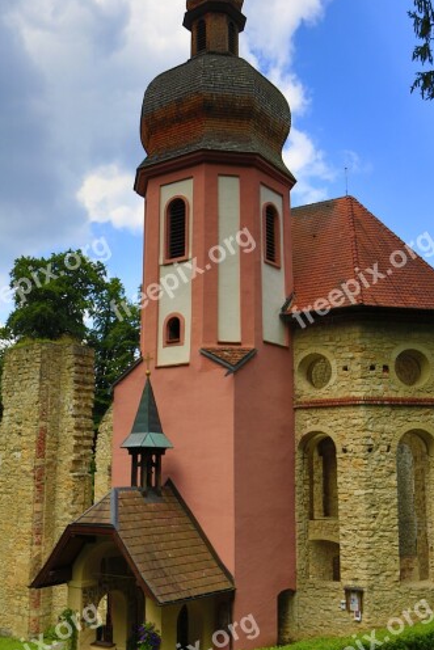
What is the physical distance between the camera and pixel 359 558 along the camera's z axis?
14.2 meters

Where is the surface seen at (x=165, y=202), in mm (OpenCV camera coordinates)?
(-1227, -2943, 16396)

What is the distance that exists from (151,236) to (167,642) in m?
8.95

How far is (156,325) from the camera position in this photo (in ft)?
52.5

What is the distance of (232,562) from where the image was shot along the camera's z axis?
1342cm

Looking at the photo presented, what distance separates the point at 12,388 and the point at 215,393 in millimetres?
7079

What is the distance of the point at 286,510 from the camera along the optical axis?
15061mm

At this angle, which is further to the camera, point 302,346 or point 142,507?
point 302,346

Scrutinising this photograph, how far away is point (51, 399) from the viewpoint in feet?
60.1

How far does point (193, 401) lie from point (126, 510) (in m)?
2.95

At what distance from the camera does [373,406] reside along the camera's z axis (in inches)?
584

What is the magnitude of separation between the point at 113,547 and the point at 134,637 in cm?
174

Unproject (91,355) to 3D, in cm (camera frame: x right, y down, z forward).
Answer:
(-343, 84, 1865)

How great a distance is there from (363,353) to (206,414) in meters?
3.73

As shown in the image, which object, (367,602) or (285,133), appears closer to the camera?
(367,602)

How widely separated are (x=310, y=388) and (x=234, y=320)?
7.82ft

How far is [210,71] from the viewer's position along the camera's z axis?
1624 cm

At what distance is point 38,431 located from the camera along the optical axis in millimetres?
17969

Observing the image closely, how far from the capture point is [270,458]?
1490 centimetres

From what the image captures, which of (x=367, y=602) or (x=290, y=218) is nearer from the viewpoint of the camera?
(x=367, y=602)

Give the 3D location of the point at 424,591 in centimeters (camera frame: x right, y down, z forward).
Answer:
(434, 559, 1435)
